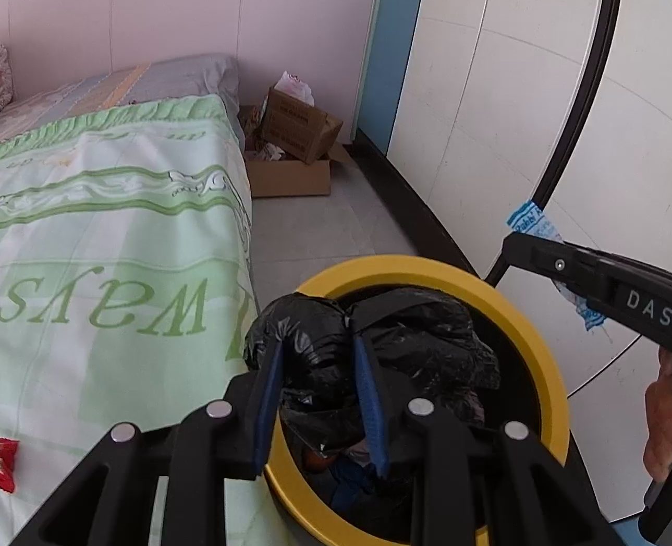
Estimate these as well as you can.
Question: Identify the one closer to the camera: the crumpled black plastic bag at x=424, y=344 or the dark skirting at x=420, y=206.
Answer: crumpled black plastic bag

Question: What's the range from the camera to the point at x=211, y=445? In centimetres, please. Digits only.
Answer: 6.1

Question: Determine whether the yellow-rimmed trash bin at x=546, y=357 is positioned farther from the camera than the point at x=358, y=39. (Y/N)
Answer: N.

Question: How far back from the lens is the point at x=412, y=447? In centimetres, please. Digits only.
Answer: 6.6

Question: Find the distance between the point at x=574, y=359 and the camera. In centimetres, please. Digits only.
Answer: 54.7

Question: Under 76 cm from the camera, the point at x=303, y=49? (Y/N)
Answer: N.

